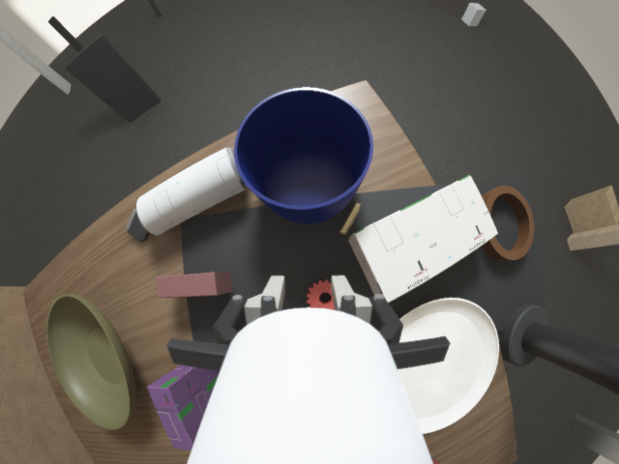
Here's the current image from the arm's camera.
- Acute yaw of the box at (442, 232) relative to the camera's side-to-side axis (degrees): 25°
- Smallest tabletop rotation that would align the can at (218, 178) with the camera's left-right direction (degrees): 24°
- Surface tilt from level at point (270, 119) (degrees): 89°
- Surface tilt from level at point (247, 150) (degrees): 89°
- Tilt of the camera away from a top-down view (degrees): 8°
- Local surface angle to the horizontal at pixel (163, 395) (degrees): 0°
